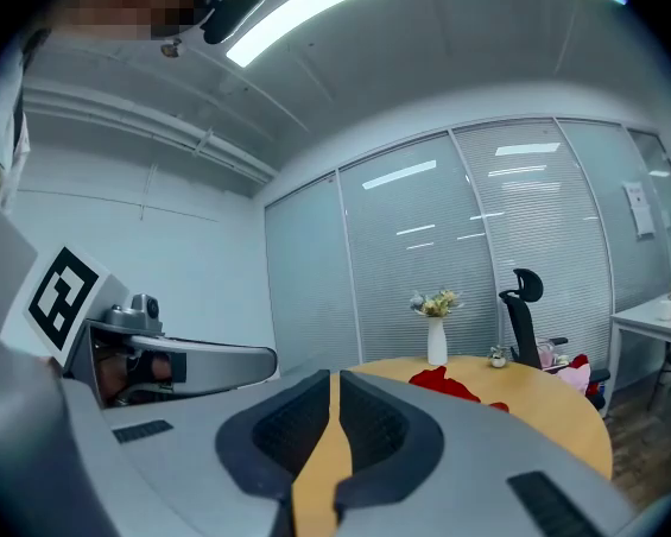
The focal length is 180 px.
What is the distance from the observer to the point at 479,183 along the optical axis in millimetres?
1085

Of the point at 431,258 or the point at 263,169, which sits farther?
the point at 263,169

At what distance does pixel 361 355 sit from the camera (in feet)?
4.682

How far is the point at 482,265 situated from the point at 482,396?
965 mm

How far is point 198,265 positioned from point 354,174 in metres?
1.741

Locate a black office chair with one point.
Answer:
[526,315]

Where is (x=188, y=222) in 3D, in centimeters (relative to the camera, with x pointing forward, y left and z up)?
(149.0, 147.9, 48.7)

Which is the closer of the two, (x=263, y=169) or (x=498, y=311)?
(x=498, y=311)

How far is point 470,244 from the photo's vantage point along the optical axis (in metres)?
1.107

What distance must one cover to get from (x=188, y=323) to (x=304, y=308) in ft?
3.680

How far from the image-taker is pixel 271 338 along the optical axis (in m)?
1.909

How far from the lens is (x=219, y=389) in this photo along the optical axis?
0.086 metres

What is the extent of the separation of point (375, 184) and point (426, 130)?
70.0 cm

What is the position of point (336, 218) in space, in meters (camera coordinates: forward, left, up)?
(1.668, -0.011, 0.478)

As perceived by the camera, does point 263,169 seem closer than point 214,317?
No

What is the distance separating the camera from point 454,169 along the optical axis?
118.4 centimetres

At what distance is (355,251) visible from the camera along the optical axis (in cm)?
154.7

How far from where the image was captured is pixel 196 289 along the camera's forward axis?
1433 mm
